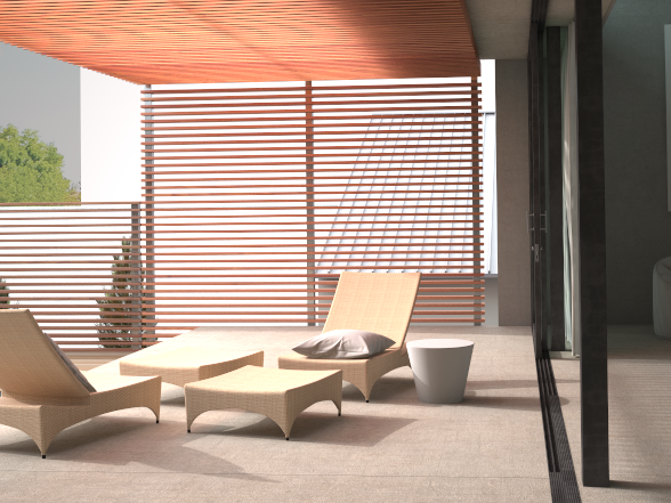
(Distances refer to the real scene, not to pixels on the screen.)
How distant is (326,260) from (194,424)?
17.0ft

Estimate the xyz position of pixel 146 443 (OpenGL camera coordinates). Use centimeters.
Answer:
(-108, -110, -604)

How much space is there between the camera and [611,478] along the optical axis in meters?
4.89

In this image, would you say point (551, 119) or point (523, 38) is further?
point (523, 38)

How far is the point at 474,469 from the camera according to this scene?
5217 millimetres

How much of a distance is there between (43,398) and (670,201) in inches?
282

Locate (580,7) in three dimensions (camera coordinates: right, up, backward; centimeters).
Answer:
(116, 116, -466)

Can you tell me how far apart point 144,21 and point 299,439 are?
354 centimetres

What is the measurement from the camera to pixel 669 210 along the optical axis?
10736mm

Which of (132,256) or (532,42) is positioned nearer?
(532,42)

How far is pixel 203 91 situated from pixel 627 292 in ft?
17.4

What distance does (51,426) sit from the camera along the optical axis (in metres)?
5.78

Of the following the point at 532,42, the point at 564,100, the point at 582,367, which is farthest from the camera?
the point at 564,100

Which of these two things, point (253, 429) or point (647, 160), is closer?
point (253, 429)

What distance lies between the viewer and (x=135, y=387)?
636 centimetres

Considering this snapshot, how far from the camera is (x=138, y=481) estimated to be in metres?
5.20

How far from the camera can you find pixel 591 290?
4.71 m

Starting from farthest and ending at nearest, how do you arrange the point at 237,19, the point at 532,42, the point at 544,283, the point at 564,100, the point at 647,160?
1. the point at 647,160
2. the point at 564,100
3. the point at 544,283
4. the point at 532,42
5. the point at 237,19

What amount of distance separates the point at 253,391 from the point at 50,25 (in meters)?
3.65

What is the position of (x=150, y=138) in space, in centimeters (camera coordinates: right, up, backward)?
(-214, 132, -1187)

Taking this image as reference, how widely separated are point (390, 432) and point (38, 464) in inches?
77.6

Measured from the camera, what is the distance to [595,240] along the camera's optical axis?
4.70 m

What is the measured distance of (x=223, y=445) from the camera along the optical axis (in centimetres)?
592
